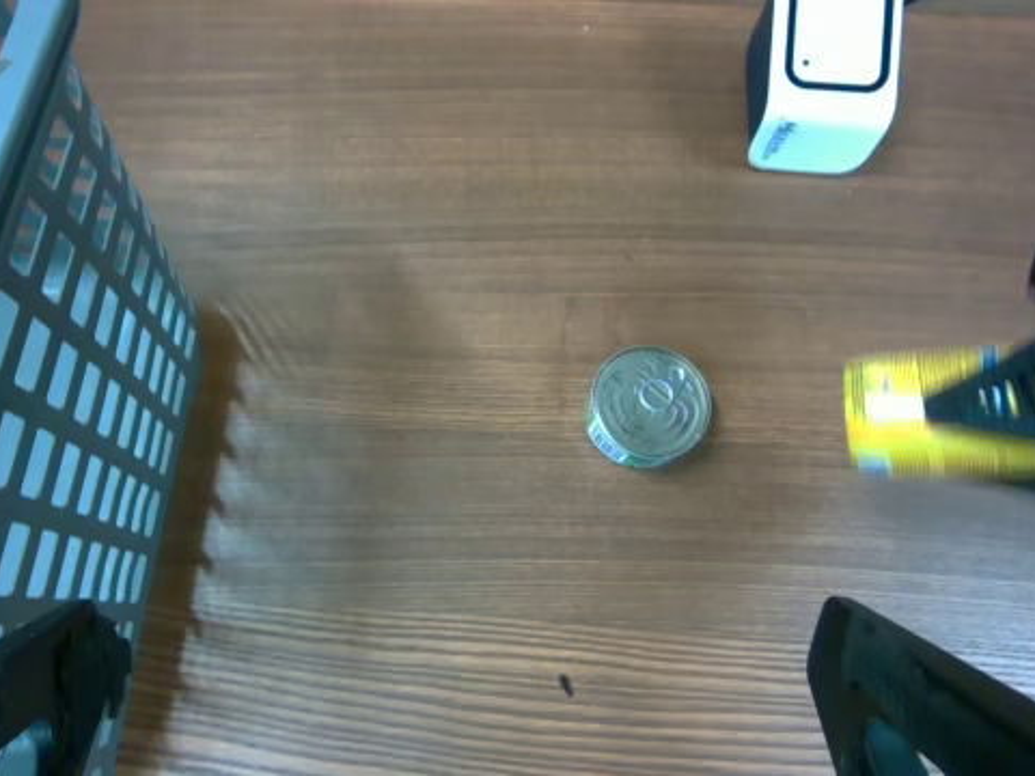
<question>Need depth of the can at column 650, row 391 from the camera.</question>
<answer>The range from the camera to the can at column 650, row 391 is 44.2 centimeters.</answer>
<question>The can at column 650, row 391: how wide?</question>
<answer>To fit around the can at column 650, row 391, the fingers should spread 7.7 centimeters.</answer>
